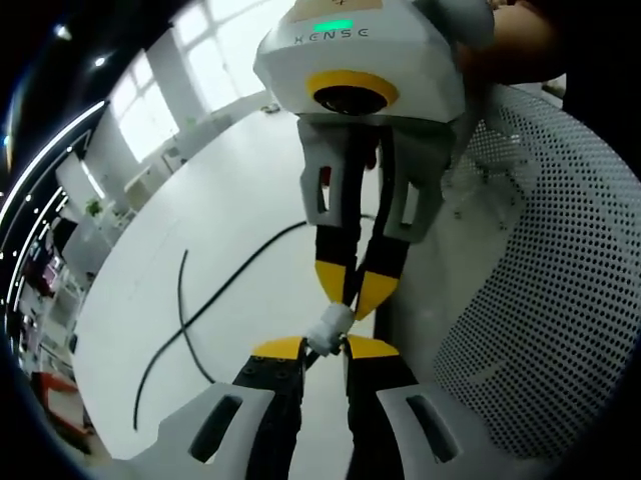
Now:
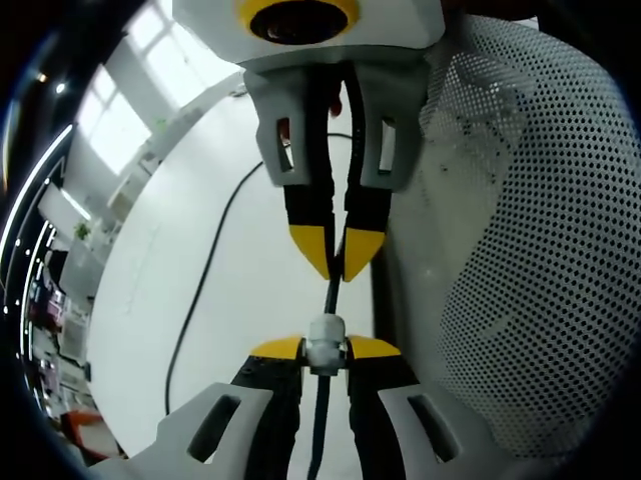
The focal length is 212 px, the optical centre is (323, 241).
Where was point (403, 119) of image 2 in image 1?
[426, 181]
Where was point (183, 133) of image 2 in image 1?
[211, 138]
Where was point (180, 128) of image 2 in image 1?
[208, 131]
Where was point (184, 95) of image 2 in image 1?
[218, 100]
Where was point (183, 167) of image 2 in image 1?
[207, 172]
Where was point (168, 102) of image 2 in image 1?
[201, 103]
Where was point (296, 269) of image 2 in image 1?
[306, 292]
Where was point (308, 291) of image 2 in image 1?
[314, 314]
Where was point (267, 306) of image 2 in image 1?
[273, 322]
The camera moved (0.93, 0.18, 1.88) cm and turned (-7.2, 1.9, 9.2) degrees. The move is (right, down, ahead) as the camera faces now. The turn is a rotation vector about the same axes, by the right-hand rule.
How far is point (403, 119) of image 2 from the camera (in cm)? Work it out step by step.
In image 1: (426, 181)
Lens distortion: too large to triangulate
Estimated depth: about 6.9 cm
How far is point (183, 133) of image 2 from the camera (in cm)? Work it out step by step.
In image 1: (211, 138)
Lens distortion: too large to triangulate
Estimated depth: about 125.0 cm
